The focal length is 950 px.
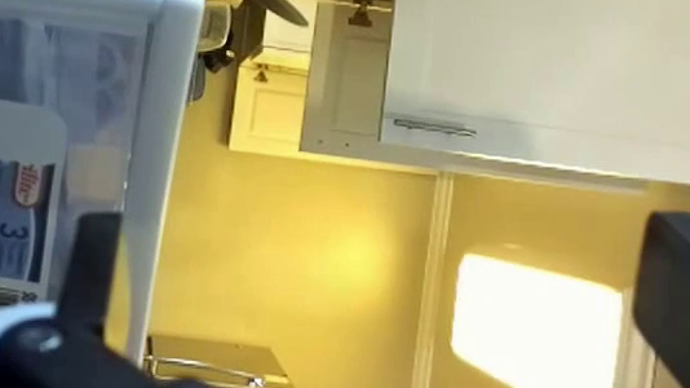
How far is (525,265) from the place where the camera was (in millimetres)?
3604

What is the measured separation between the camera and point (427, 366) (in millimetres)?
4360

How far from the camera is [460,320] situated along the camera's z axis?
4017mm

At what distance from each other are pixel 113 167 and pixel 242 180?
3953 millimetres

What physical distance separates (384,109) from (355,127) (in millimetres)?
731

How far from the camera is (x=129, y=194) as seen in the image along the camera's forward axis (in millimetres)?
252

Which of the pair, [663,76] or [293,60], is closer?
[663,76]

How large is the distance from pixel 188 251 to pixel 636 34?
2672 millimetres

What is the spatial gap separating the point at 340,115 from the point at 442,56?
750mm

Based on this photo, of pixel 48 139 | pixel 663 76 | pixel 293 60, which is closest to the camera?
pixel 48 139

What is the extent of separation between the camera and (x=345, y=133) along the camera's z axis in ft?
8.234

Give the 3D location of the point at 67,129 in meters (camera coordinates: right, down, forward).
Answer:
(-0.074, -0.017, 0.245)

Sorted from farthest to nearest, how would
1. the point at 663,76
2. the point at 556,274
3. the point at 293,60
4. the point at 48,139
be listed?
the point at 293,60
the point at 556,274
the point at 663,76
the point at 48,139

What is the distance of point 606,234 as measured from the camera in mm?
3057

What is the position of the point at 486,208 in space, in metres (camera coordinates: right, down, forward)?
(0.564, 0.058, 4.009)

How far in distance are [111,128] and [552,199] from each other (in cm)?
329.7

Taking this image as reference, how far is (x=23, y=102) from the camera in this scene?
241mm

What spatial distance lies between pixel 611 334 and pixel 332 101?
3.762 ft

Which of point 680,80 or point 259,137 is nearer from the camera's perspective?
point 680,80

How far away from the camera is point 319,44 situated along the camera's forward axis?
2529mm

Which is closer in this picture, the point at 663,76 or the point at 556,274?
the point at 663,76

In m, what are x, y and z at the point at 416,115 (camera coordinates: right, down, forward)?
(0.127, -0.146, 1.785)

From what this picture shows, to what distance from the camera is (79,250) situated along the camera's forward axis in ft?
0.447
